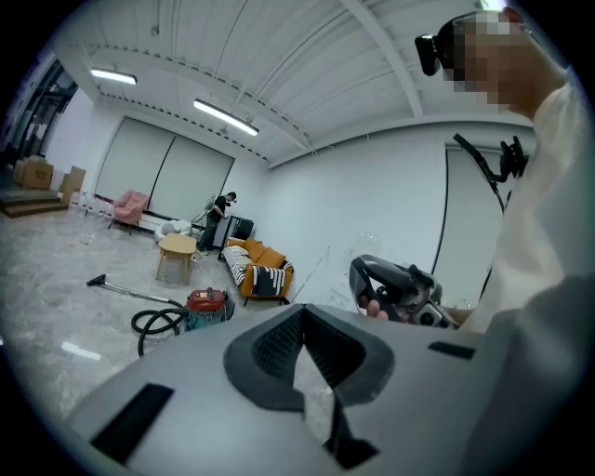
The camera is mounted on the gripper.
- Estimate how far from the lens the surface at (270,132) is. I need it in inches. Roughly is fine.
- about 97 in
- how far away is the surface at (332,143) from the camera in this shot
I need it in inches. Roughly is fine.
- about 79 in
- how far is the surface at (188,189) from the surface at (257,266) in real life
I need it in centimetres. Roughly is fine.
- about 318 cm
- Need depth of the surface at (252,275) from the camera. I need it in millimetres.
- about 1636 mm
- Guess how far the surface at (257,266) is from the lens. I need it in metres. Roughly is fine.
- about 1.71 m
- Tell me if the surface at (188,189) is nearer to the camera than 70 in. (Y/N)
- N
